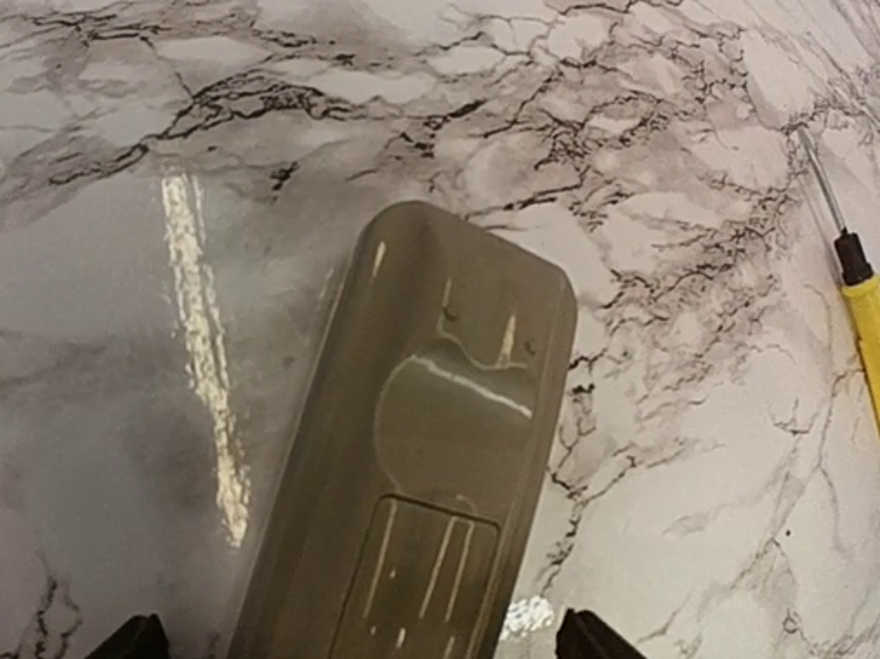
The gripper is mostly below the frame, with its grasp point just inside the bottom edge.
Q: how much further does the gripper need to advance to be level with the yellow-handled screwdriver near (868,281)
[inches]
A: about 4.1 inches
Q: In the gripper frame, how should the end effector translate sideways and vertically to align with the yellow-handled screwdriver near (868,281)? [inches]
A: 8.0 inches right, 1.6 inches up
